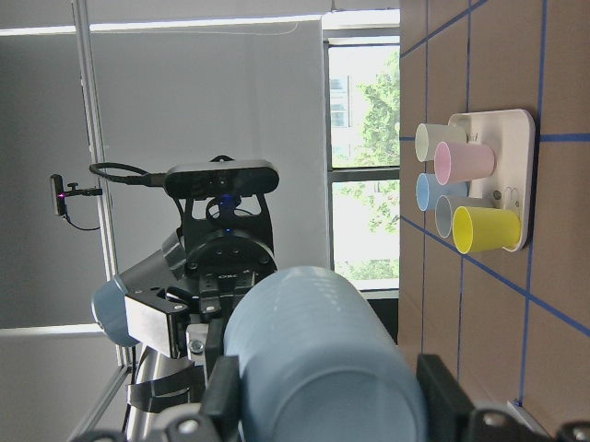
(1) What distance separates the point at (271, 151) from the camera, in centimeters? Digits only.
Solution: 237.4
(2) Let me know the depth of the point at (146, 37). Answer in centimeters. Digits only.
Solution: 219.5
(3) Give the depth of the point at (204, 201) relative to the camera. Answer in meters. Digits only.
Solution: 0.323
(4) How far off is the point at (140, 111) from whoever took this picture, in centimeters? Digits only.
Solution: 228.3
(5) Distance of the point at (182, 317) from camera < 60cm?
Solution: Yes
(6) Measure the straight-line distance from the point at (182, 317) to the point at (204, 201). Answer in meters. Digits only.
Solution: 0.110
